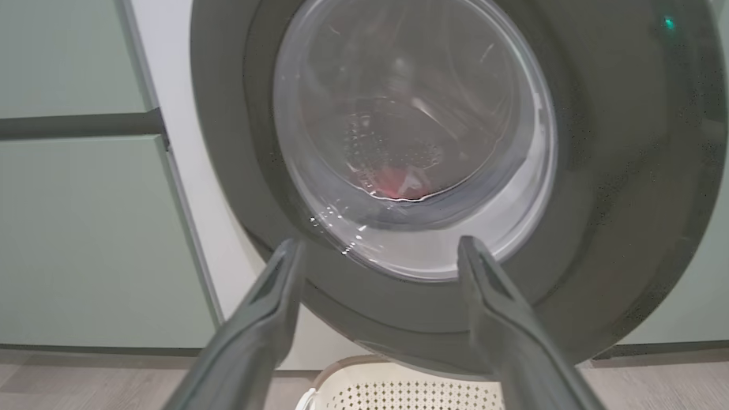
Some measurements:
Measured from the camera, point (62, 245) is 61 centimeters away.
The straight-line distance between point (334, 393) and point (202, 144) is 39 centimeters.
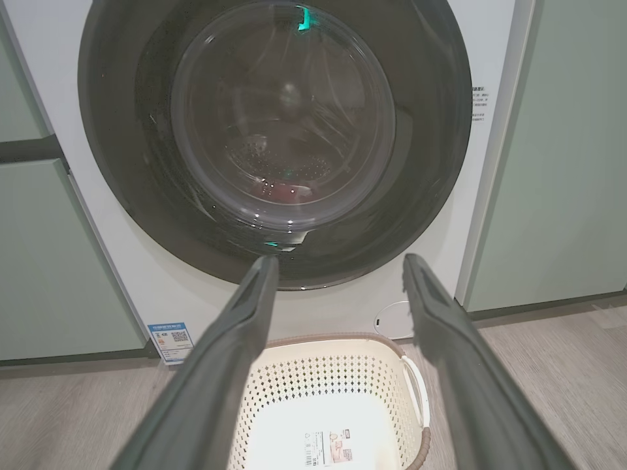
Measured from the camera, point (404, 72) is 39 centimeters away.
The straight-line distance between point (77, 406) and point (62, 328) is 18 centimeters.
